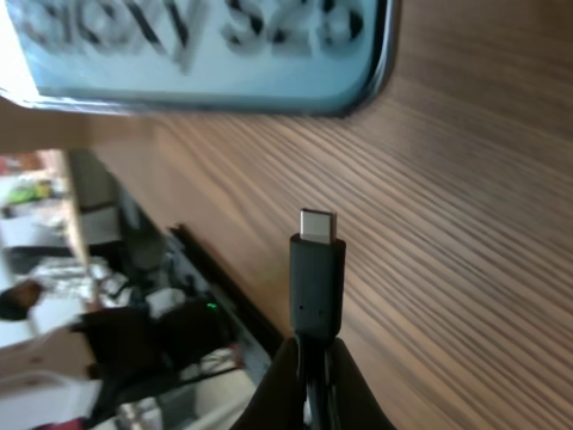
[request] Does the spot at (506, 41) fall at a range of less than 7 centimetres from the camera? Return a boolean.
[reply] false
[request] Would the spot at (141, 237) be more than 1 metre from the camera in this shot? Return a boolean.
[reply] true
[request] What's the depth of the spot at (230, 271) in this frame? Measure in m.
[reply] 0.441 metres
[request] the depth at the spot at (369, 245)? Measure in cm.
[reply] 25.4 centimetres
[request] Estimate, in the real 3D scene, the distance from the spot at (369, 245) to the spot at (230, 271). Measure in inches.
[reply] 8.8 inches
